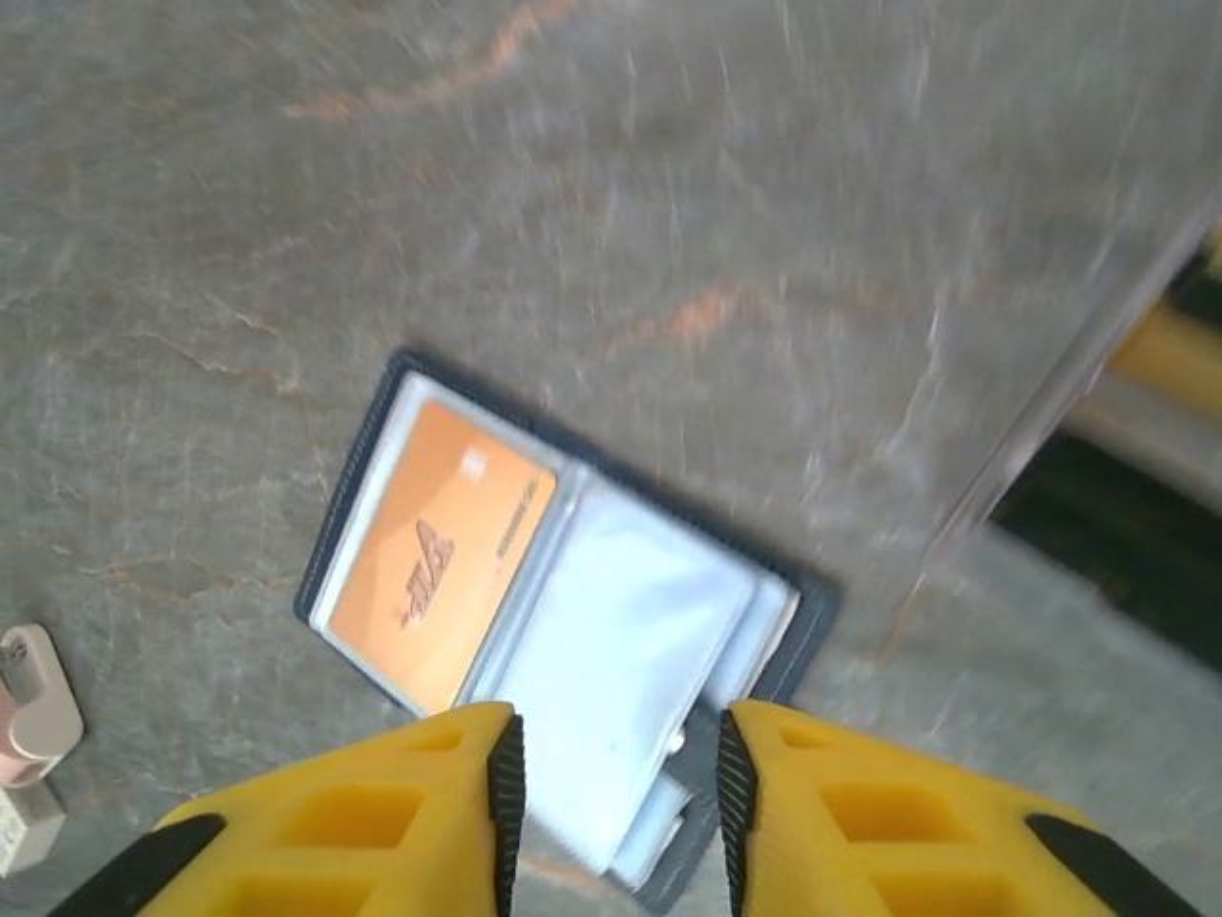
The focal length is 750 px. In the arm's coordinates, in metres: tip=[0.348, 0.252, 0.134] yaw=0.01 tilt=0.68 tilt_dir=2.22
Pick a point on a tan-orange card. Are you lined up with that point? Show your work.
Tan-orange card: pixel (464, 501)
Where the gripper would land if it went straight down: (798, 620)
Offset right in the picture ≈ -0.099 m
Offset up in the picture ≈ 0.031 m
Picture right, in the arm's axes = (cos(yaw), sin(yaw)) = (cos(0.01), sin(0.01)) = (1.000, 0.010)
Picture up, in the arm's axes = (-sin(yaw), cos(yaw)) = (-0.010, 1.000)
Move = offset right * picture right + offset up * picture up = -0.099 * (1.000, 0.010) + 0.031 * (-0.010, 1.000) = (-0.099, 0.030) m
Target = tip + move = (0.348, 0.252) + (-0.099, 0.030) = (0.249, 0.282) m
Length of the move = sqrt((-0.099)^2 + 0.030^2) = 0.103 m
Lined up (within 0.02 m)? 0.103 >= 0.02, so no
